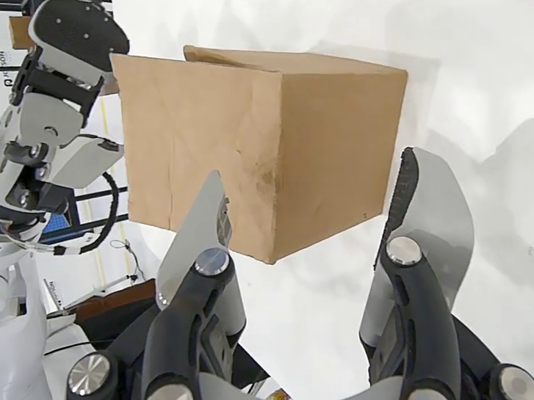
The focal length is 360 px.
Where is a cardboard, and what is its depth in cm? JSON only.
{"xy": [297, 133], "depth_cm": 13.4}
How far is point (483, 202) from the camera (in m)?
0.16
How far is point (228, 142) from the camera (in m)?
0.14
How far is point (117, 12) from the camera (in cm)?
47.8
